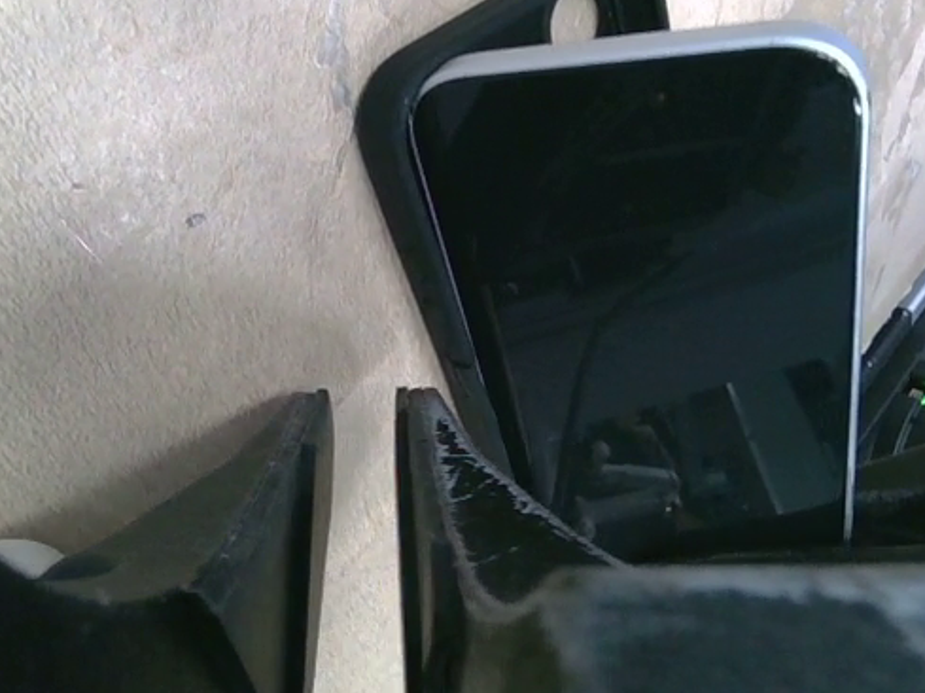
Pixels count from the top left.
The phone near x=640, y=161, relative to the gripper: left side or right side?
1) left 2) right
Answer: 2
Would the hand remain short of the phone following a 1.1 cm forward move along its axis?
1) No 2) Yes
Answer: 2
